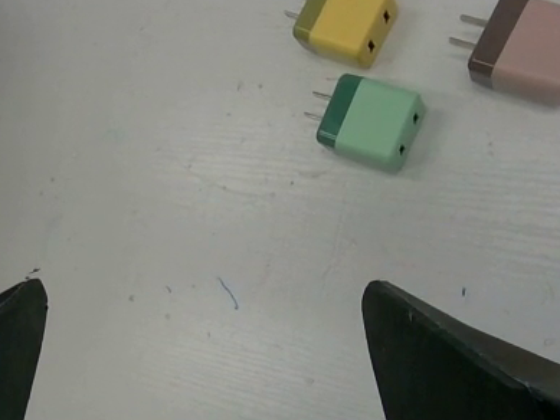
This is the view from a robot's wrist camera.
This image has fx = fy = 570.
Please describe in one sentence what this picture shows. Three two-pronged plug adapters in yellow, green and pink lie on a scuffed, pale surface, with two dark gripper fingers visible at the lower edge.
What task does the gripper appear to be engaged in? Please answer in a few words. Approaching small objects on a surface, possibly to grasp one.
How far laterally do the gripper fingers have to travel to be aligned with the yellow adapter at pixel column 349, row 17, in metres? 0.078 to the right
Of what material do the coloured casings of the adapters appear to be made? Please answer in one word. Plastic
